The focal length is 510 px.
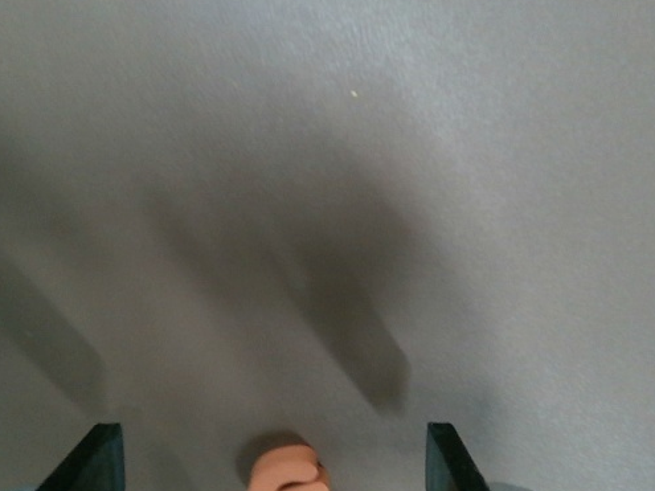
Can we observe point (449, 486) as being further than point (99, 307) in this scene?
No

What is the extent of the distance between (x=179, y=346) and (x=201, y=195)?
46mm

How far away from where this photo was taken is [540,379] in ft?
0.516

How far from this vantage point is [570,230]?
0.145 m

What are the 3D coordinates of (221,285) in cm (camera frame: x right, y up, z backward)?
(-3.1, -1.1, -14.7)

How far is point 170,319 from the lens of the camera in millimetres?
149

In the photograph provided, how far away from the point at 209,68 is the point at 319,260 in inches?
2.34

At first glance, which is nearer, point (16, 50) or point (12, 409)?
point (16, 50)

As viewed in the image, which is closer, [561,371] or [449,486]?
[449,486]

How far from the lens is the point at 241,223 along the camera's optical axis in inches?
5.60

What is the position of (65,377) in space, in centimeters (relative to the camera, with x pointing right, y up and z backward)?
(-8.0, -4.0, -15.3)

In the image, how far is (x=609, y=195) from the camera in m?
0.143

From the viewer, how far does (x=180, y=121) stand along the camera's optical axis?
13.5 cm

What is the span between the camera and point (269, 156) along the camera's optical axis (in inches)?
5.42

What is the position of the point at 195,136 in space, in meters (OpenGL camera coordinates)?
(-0.036, 0.029, -0.136)

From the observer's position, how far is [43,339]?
0.491 feet

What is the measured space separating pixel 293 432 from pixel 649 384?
0.110 m

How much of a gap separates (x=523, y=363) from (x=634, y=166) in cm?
6.4

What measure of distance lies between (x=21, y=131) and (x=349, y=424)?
0.415 feet

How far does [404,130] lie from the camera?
0.449 ft

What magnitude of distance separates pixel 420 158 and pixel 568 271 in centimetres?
5.5
